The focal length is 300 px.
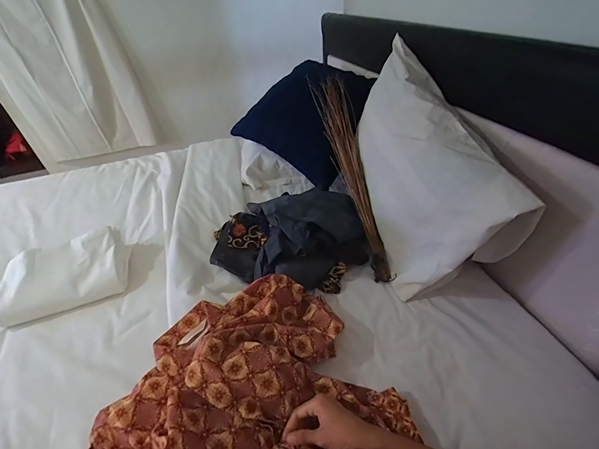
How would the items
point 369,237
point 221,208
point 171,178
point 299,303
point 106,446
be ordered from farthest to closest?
point 171,178 → point 221,208 → point 369,237 → point 299,303 → point 106,446

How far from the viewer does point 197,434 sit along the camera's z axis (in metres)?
0.459

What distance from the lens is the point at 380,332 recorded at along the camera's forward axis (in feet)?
2.096

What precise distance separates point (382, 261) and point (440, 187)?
24.1cm

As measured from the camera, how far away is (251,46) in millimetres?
2065

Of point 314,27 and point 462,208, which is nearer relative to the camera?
point 462,208

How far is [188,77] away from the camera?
6.739ft

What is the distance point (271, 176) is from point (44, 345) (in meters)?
0.773

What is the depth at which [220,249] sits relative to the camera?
78.6 centimetres

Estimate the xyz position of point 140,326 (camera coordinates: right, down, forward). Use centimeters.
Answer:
(-35.9, 23.2, 68.1)

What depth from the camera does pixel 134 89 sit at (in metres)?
1.983

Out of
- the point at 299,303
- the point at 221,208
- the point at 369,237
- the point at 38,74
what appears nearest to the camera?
the point at 299,303

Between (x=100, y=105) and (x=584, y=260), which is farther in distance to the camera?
(x=100, y=105)

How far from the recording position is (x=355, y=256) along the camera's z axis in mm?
778

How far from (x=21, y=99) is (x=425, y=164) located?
7.858 ft

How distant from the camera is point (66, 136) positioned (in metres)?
2.015

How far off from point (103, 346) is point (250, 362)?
36.5 cm

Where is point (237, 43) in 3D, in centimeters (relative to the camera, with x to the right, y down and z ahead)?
(-42.3, -124.3, 206.8)

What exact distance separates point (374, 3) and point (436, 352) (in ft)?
4.342

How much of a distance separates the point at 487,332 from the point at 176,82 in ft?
7.228

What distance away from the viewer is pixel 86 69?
6.060 ft

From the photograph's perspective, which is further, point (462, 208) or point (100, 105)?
point (100, 105)

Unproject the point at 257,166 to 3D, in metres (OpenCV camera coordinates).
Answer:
(-0.152, -0.210, 1.091)
